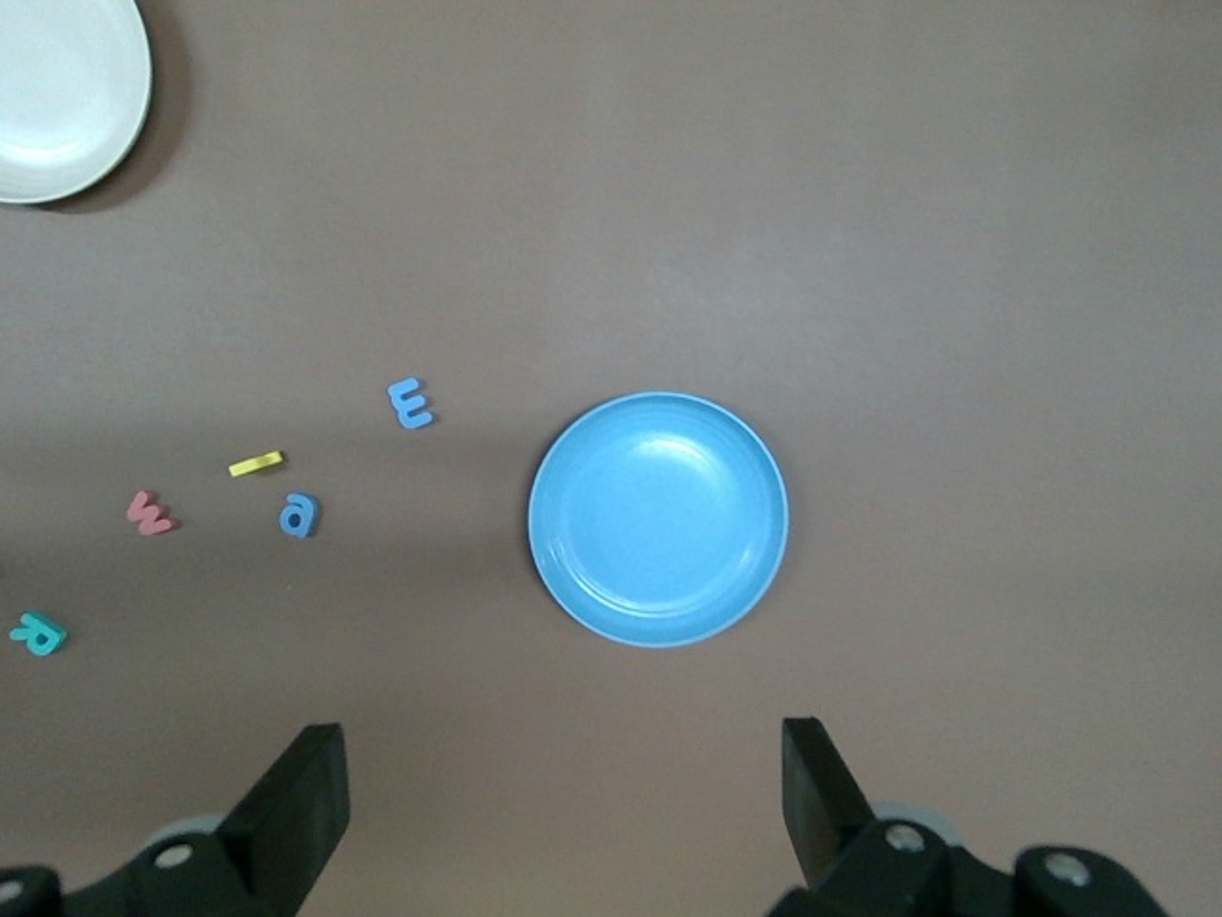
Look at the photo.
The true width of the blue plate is 7.8 inches.
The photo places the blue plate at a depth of 22.8 inches.
